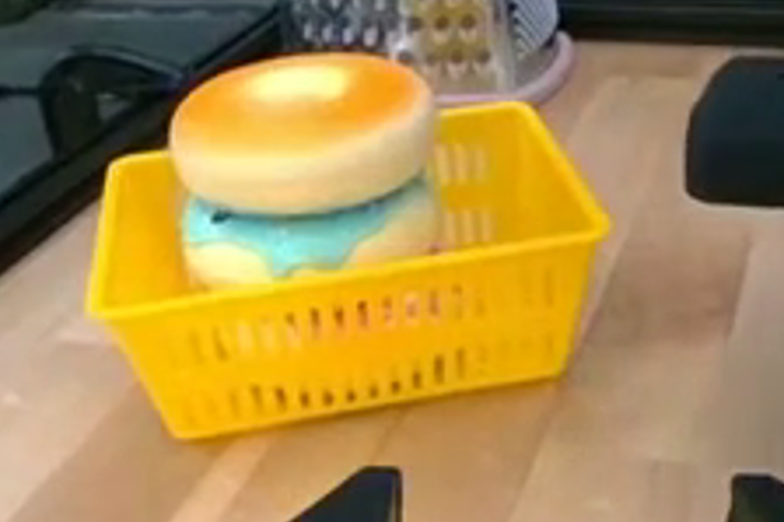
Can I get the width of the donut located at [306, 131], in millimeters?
78 millimeters
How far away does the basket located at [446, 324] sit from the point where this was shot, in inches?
13.4 inches
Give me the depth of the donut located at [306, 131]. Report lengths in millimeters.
329 millimeters
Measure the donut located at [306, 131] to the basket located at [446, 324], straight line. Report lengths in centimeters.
7.0 centimeters
